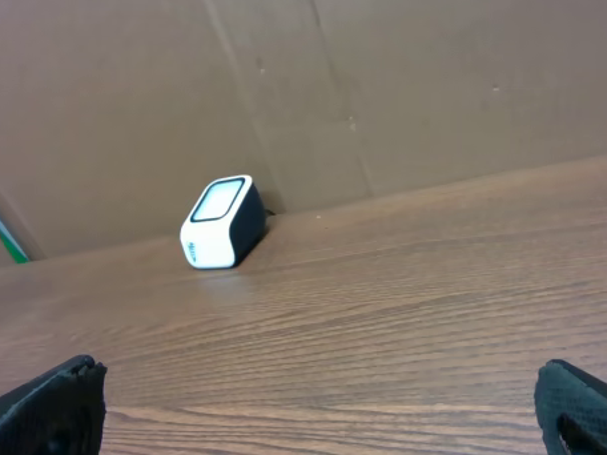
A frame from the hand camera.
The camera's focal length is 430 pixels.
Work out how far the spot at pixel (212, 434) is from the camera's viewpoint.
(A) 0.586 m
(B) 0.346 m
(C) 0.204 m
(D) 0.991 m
(B) 0.346 m
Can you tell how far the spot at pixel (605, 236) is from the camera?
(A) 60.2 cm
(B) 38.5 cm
(B) 38.5 cm
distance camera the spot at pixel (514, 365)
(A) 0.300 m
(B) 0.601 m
(A) 0.300 m
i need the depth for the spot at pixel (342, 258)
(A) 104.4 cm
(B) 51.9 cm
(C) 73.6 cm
(B) 51.9 cm
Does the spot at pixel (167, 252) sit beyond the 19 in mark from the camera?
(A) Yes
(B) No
(A) Yes
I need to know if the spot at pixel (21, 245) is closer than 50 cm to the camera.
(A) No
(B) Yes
(A) No
